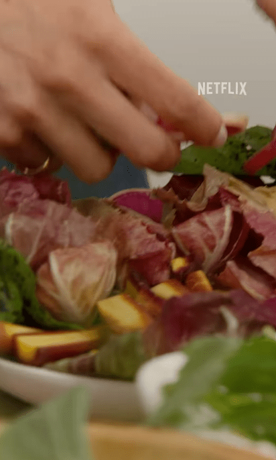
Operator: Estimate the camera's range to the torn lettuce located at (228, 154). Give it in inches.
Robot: 20.5 in.
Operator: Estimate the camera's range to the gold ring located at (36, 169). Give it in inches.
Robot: 17.5 in.
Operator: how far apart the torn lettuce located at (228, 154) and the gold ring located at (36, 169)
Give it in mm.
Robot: 151 mm.
